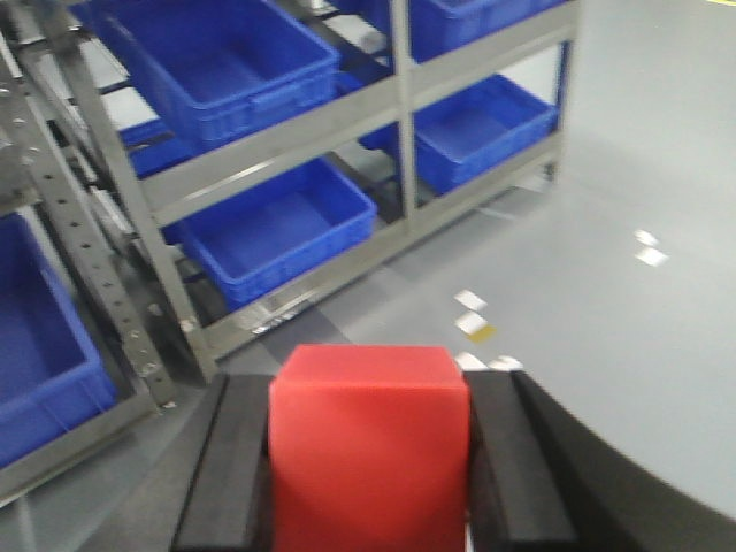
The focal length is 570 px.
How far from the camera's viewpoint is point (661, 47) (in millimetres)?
2454

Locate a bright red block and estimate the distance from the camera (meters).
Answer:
(368, 443), 0.095 meters

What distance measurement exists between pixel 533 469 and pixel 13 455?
131.0 cm

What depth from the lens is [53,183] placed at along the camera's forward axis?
949mm

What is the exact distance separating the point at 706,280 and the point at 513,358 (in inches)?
21.79

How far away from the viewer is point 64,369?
50.47 inches

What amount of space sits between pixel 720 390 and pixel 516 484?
1383mm

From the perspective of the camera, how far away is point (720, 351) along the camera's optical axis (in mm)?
1298

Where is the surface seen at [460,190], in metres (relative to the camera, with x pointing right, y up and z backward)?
(0.261, 0.188, -1.590)

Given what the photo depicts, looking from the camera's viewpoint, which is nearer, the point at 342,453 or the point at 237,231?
the point at 342,453

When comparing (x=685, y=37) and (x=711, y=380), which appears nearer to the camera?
(x=711, y=380)

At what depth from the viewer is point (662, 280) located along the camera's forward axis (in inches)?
58.11

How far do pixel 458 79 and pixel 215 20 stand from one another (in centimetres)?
58.5

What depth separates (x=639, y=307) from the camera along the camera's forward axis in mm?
1421

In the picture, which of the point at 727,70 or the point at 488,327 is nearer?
the point at 488,327

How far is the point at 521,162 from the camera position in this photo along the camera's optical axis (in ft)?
5.533

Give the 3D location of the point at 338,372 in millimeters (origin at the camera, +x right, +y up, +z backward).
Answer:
(-5, -20, -97)

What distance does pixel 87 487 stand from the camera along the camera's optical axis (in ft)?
4.140
